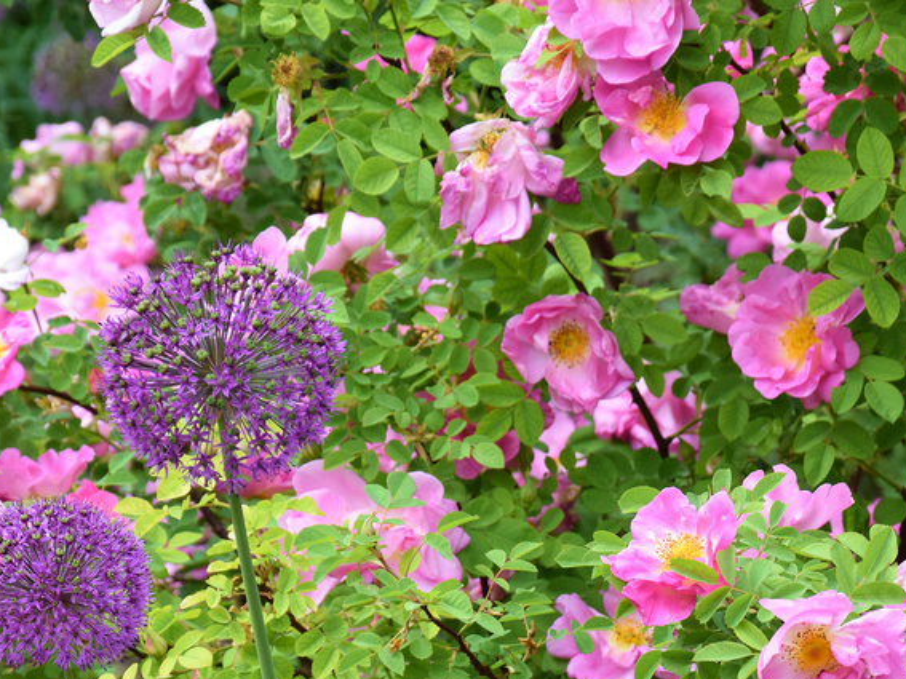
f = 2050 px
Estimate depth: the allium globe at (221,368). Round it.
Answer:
76 centimetres
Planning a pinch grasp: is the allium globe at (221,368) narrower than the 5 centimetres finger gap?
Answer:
No
